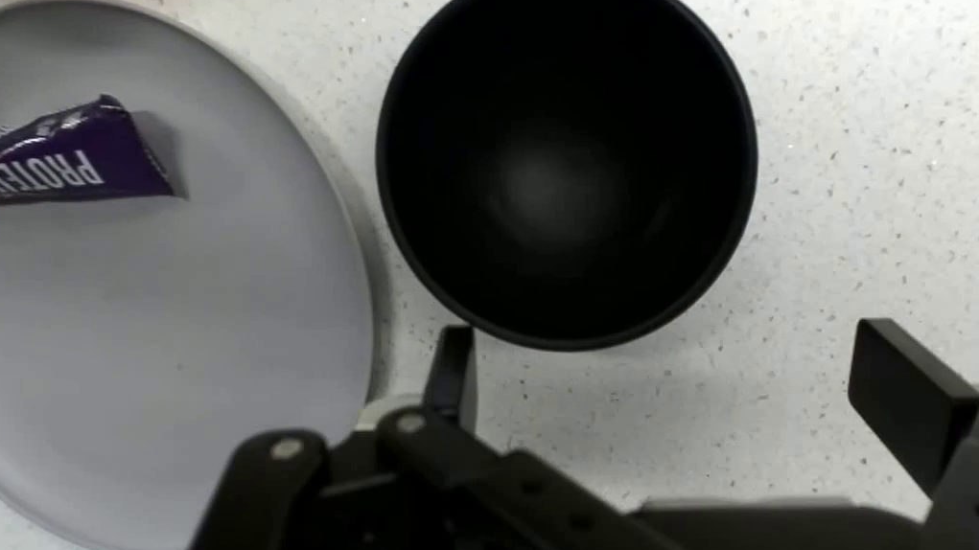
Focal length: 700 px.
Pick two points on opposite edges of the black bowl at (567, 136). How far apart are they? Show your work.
Actual size ≈ 12.1 cm
Edges: (377, 156), (757, 156)
Size in the image = 757 - 377 = 380 px
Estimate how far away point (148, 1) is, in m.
0.30
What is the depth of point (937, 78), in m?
0.25
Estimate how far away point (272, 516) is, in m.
0.09
